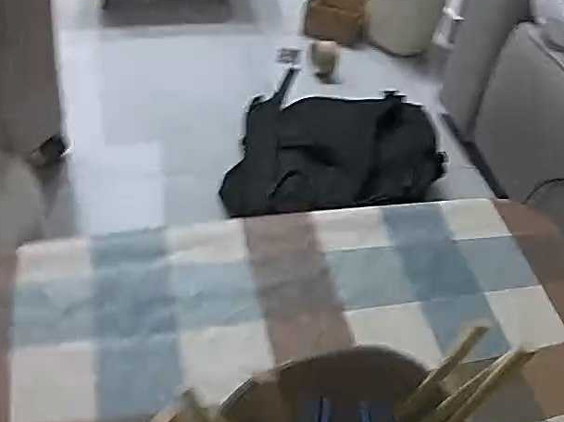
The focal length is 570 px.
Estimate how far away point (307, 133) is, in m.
1.052
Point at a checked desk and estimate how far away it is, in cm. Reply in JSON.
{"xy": [119, 313], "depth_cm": 40.5}
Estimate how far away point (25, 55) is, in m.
0.757
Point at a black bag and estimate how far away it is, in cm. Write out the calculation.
Pixel: (332, 155)
Opposite edges: (239, 145), (434, 127)
Apparent size = √((434 − 239)² + (145 − 127)²) = 196 px
Real size ≈ 36.9 cm
Depth = focal length × real size / apparent size = 570 × 36.9 / 196 = 107.3 cm
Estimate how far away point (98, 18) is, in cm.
139.7
